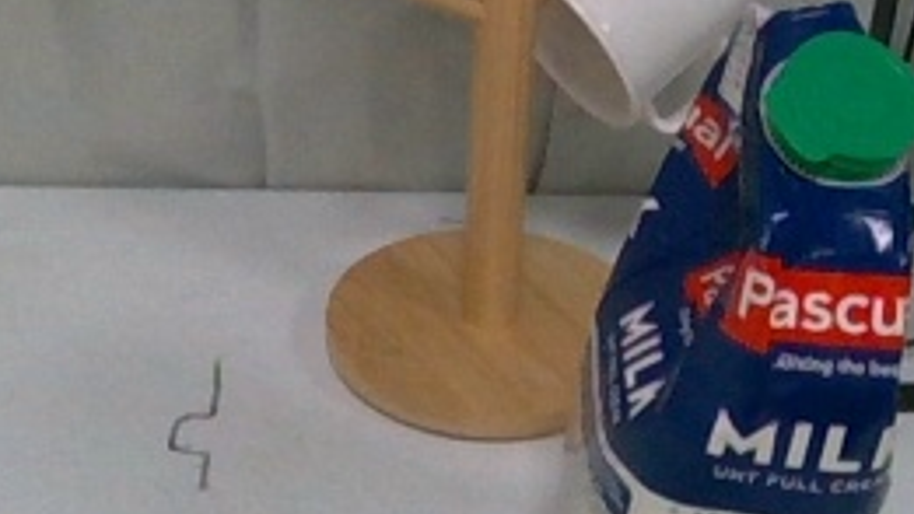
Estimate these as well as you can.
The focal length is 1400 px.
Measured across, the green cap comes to 1.2 inches.
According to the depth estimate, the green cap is 11.0 inches from the camera.
